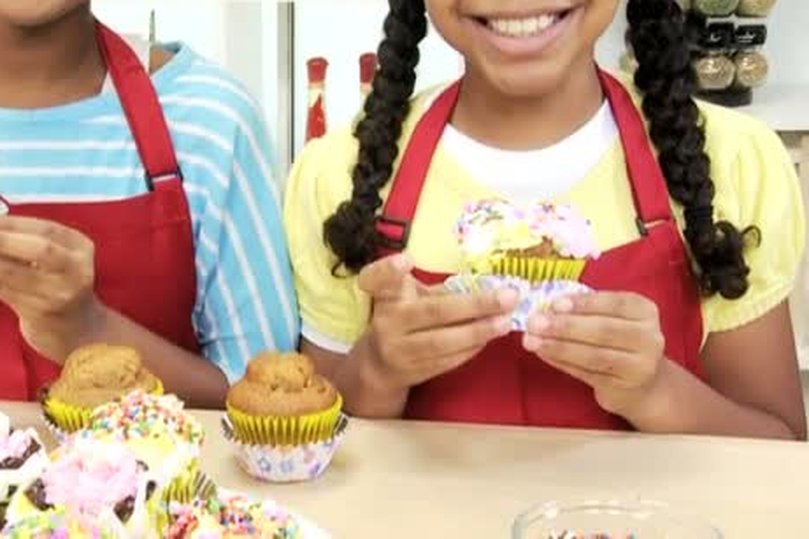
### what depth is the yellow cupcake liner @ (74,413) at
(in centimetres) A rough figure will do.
111 cm

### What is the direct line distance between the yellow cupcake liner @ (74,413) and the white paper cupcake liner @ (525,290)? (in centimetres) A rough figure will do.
25 cm

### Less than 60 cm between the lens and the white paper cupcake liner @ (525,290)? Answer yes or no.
No

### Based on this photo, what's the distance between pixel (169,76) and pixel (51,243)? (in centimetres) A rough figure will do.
22 cm

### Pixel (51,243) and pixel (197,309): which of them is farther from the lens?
Pixel (197,309)

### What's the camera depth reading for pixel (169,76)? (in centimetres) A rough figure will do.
135 cm

